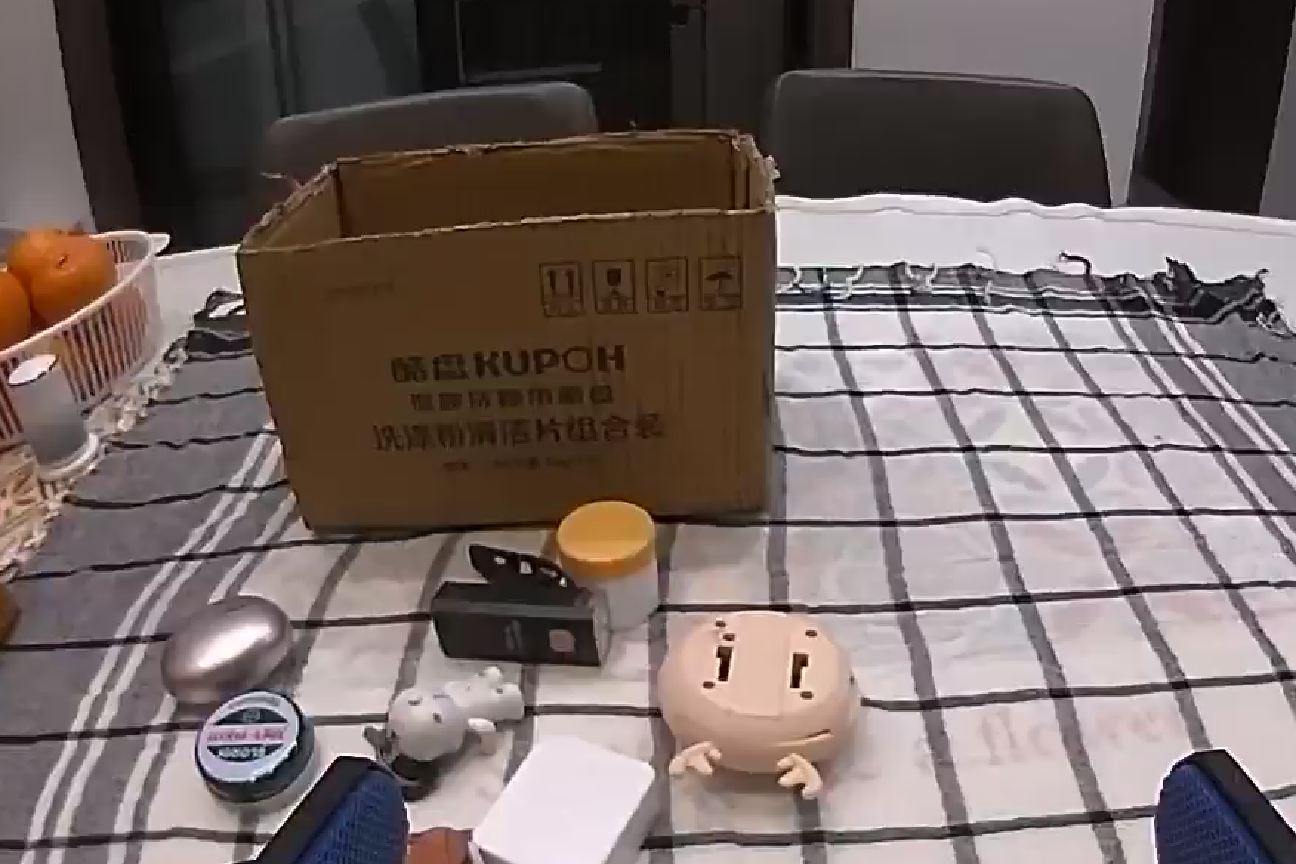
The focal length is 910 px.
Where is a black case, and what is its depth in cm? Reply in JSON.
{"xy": [517, 625], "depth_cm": 34.2}
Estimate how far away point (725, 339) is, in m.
0.369
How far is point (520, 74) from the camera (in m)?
3.127
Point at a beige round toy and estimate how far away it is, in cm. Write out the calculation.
Pixel: (761, 688)
Endpoints: (658, 683), (856, 713)
Size in pixels = √((856 - 658)² + (713 - 683)²) = 200 px
Physical size ≈ 6.8 cm
Distance = focal length × physical size / size in pixels = 910 × 6.8 / 200 = 30.9 cm
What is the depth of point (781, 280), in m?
0.656
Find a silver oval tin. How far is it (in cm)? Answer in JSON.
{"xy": [228, 651], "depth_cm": 31.6}
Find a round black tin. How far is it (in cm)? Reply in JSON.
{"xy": [255, 743], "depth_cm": 28.7}
